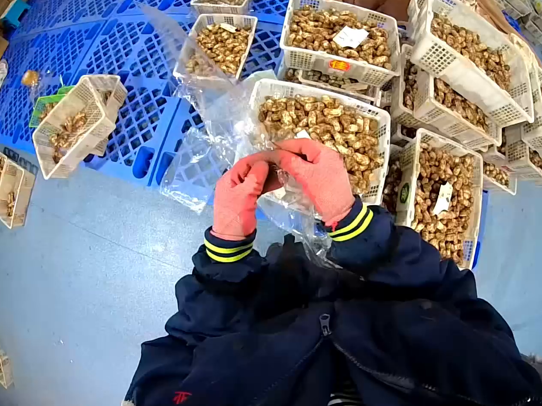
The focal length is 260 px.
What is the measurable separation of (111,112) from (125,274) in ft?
2.992

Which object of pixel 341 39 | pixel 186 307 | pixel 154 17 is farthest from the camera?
pixel 154 17

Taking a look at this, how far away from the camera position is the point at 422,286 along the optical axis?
1.000 ft

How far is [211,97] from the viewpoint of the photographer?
121.2 centimetres

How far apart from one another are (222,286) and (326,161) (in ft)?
0.697

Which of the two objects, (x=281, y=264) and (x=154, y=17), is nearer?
(x=281, y=264)

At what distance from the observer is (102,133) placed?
1079mm

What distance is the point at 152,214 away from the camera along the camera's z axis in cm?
133.8

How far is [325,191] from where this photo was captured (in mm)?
326

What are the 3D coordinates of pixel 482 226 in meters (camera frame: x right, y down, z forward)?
(1.382, 0.143, 1.304)

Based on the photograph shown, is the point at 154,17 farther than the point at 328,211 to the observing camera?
Yes

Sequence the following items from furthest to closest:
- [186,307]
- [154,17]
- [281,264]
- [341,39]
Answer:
[154,17]
[341,39]
[281,264]
[186,307]

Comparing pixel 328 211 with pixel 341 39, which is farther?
pixel 341 39

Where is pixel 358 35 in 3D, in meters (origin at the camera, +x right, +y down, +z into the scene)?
(0.333, -0.641, 0.817)

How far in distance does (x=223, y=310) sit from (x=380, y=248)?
0.218 metres

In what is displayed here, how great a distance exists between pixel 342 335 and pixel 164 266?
4.231ft

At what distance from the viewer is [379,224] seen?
1.036 ft

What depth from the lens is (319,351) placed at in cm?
20.7

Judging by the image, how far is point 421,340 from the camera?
182 mm

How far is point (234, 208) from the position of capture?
331 millimetres

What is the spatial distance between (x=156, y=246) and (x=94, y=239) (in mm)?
435

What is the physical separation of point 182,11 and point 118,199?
126.8 cm

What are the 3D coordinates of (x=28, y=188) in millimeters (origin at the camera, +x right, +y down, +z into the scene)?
(-1731, -115, 1279)
